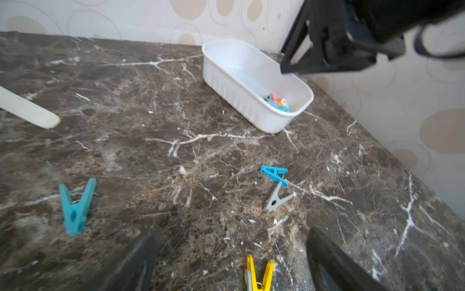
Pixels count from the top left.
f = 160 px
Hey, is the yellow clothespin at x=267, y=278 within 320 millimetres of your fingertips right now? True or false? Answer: True
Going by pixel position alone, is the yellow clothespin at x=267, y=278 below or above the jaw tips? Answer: In the camera image, the yellow clothespin at x=267, y=278 is below the jaw tips.
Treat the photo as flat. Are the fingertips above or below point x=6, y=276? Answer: The fingertips appear above point x=6, y=276 in the photo.
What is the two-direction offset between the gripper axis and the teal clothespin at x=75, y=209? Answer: Move the gripper 0.159 metres to the left and 0.043 metres down.
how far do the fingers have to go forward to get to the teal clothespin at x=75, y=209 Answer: Something like 0.059 metres.
